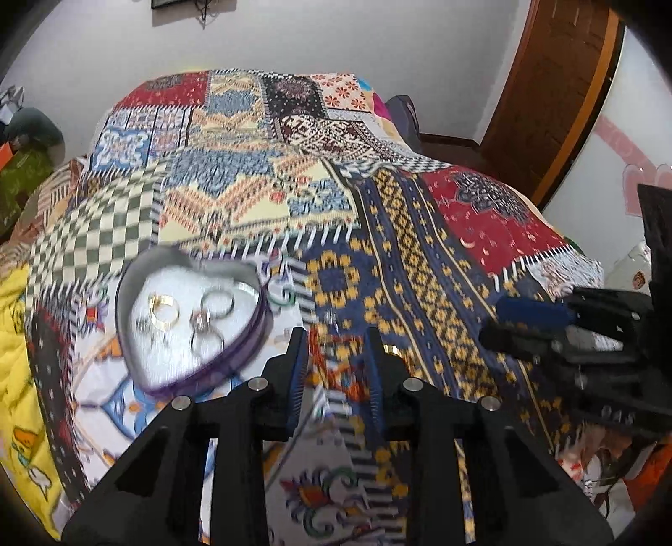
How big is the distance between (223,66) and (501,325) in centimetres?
143.8

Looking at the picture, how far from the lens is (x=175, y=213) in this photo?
0.604ft

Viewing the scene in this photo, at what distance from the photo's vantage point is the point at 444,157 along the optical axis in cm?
160.9

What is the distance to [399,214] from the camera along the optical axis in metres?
0.220

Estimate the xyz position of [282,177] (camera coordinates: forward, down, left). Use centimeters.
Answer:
(22.1, -8.5, 5.0)

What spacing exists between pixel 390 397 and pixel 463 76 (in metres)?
2.011

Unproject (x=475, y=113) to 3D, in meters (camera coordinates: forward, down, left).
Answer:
(1.548, -1.248, -1.094)

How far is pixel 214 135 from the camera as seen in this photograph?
0.402m

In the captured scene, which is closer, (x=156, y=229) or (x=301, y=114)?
(x=156, y=229)

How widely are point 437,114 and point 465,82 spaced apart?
351mm

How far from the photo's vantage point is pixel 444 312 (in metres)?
0.191

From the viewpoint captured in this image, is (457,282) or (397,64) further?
(397,64)

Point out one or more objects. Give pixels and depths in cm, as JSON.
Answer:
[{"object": "heart-shaped tin", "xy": [139, 336], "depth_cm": 11.8}]

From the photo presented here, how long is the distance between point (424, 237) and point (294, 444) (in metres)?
0.197

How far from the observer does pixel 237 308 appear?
0.471 ft

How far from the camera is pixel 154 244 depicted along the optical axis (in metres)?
0.174

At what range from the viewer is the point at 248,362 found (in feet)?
0.474
